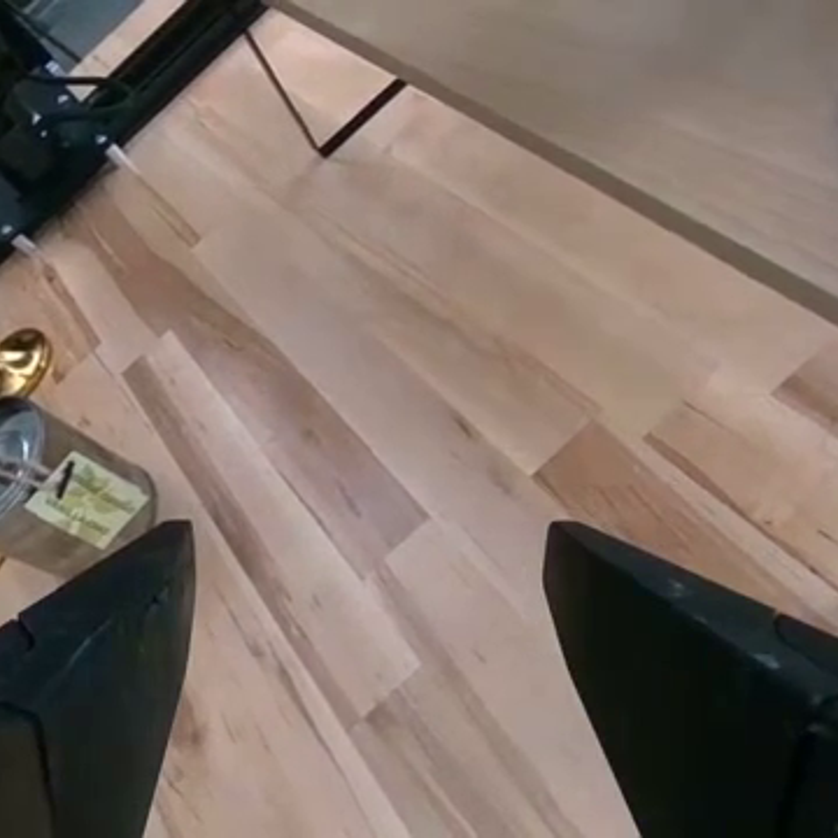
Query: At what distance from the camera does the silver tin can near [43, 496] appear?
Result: around 35.7 centimetres
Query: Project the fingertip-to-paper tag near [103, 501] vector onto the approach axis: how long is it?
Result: around 24.0 centimetres
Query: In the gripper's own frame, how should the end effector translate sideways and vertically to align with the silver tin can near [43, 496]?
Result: 13.9 centimetres to the left / 10.4 centimetres down
